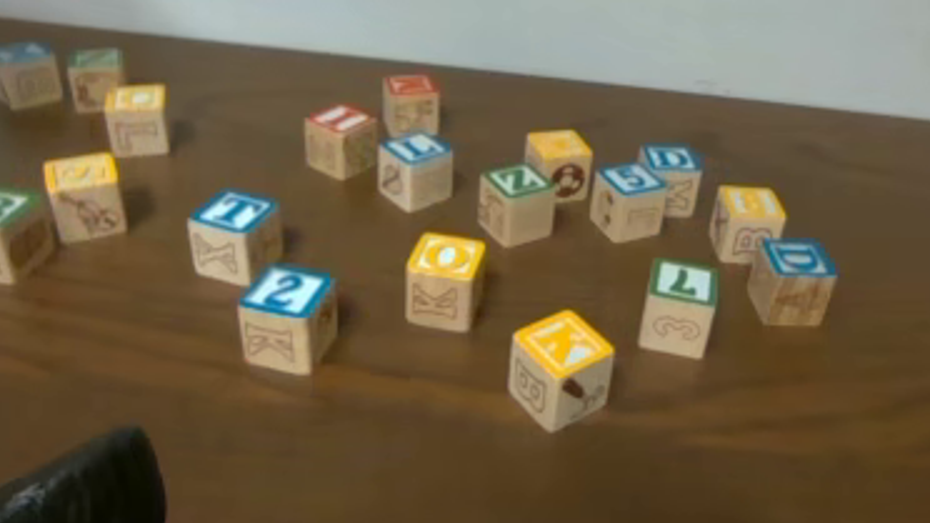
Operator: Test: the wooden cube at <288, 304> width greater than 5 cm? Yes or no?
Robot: No.
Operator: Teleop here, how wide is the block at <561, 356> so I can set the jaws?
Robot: 4.3 cm.
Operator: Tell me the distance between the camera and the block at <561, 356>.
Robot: 31.0 cm.
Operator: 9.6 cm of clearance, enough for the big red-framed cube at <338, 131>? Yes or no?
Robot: Yes.
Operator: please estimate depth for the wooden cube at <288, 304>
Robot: 32.0 cm.
